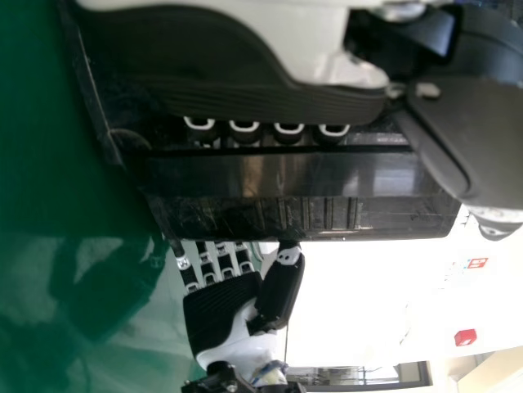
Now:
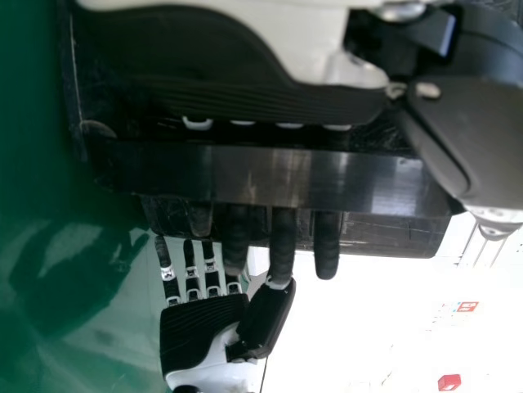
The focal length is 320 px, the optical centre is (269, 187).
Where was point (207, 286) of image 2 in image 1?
[222, 269]
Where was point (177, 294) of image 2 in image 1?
[195, 280]
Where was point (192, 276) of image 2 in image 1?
[206, 261]
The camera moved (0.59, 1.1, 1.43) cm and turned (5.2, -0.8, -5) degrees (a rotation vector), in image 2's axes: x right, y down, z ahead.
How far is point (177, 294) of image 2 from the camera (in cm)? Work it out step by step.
In image 1: (195, 280)
Lens distortion: too large to triangulate
Estimated depth ~ 24.8 cm
